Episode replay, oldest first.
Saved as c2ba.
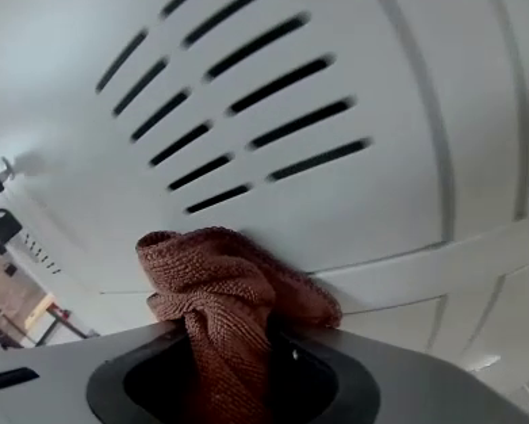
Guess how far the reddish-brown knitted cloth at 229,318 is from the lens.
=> 7.3 cm
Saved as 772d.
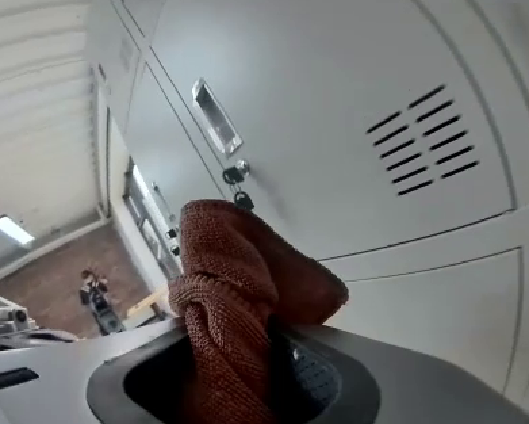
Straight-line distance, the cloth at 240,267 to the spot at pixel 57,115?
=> 263.3 cm
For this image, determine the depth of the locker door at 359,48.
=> 12.4 cm
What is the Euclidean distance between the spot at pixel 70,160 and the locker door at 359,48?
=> 323.6 cm
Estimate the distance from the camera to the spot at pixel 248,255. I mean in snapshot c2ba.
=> 8.9 cm
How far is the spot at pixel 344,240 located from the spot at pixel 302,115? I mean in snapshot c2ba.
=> 3.9 cm
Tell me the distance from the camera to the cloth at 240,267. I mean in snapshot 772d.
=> 8.8 cm
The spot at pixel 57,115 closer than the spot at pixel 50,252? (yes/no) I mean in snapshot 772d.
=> yes
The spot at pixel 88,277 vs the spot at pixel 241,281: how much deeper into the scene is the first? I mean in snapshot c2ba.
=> 4.8 cm
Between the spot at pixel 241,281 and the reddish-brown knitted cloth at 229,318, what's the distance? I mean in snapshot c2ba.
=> 1.7 cm
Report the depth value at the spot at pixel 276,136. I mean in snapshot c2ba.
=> 5.1 cm
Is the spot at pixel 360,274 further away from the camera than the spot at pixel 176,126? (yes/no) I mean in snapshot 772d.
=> no
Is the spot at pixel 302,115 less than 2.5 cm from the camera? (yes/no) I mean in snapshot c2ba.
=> no
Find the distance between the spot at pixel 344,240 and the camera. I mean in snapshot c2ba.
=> 6.3 cm
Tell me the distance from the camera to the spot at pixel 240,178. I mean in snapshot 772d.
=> 23.4 cm
